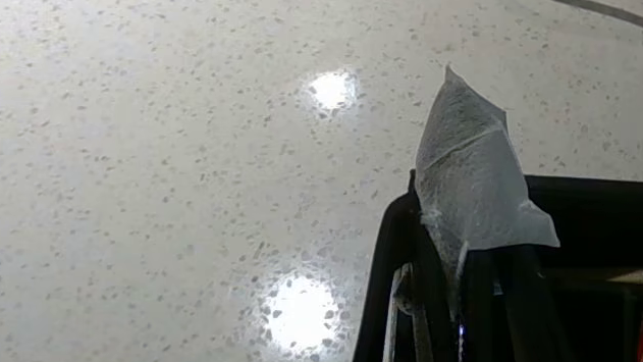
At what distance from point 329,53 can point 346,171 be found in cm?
7.7

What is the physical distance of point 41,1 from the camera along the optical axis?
44.0cm

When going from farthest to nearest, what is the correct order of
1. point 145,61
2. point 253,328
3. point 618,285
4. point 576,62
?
point 145,61 > point 576,62 > point 253,328 > point 618,285

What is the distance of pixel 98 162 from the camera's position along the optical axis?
0.38 meters

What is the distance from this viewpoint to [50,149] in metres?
0.39

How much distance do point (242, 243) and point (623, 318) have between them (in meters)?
0.19

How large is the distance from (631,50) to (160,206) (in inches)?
10.77

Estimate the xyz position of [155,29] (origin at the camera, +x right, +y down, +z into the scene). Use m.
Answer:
(-0.098, -0.090, 0.415)

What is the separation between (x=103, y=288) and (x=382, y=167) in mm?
156

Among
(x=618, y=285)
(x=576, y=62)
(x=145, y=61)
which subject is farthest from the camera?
(x=145, y=61)

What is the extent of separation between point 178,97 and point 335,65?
91mm

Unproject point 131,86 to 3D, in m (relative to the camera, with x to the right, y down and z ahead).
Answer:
(-0.108, -0.054, 0.399)

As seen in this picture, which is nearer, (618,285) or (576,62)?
(618,285)

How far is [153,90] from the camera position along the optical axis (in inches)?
15.56

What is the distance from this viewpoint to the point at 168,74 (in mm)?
398

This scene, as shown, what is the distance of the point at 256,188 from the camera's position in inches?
14.03

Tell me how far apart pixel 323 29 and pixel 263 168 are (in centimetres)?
9.5

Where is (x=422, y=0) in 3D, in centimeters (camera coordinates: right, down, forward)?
(6.0, -10.6, 39.2)

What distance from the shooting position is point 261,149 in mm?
366

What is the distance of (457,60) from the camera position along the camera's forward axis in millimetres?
371

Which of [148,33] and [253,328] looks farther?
[148,33]

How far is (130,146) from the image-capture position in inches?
14.99
